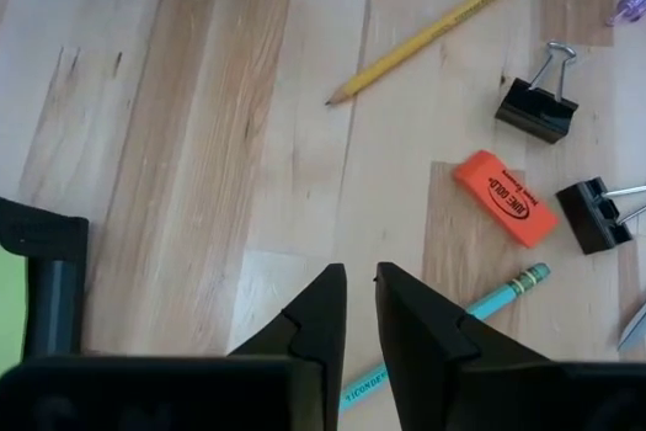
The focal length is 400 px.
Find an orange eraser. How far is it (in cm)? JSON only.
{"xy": [516, 208], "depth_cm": 18.6}
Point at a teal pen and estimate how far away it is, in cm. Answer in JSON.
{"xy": [533, 276], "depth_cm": 18.0}
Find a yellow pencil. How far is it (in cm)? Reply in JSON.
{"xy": [354, 84], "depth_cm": 21.3}
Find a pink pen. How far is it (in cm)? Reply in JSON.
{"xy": [639, 5], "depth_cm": 20.9}
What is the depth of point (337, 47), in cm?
22.0
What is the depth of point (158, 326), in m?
0.192
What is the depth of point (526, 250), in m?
0.188
